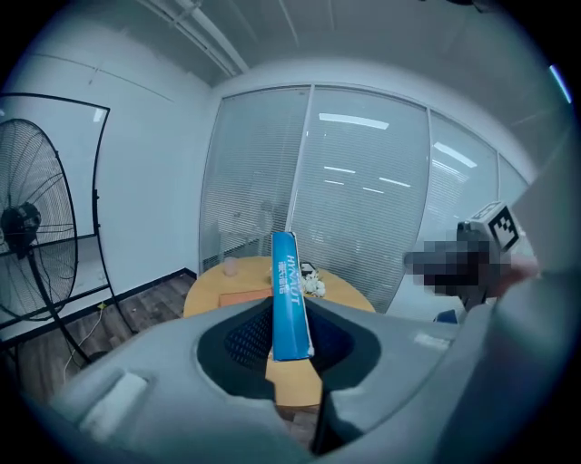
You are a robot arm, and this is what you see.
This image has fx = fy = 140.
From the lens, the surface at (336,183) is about 42.0 inches away.
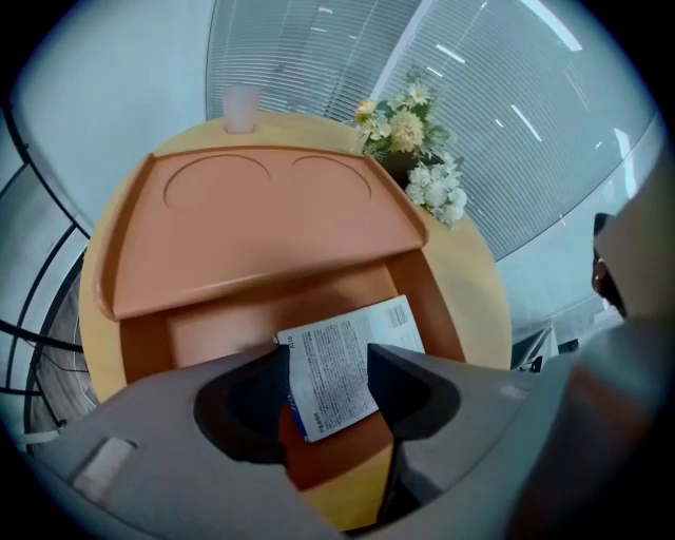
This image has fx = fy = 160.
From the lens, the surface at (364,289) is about 6.7 inches away.
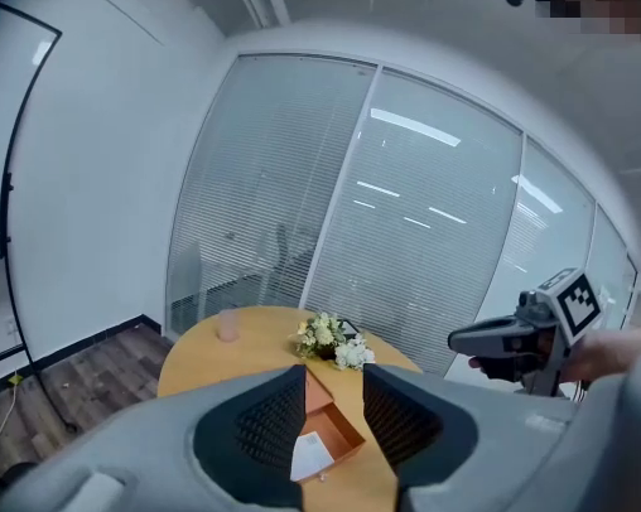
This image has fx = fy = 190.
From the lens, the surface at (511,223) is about 35.7 inches away.
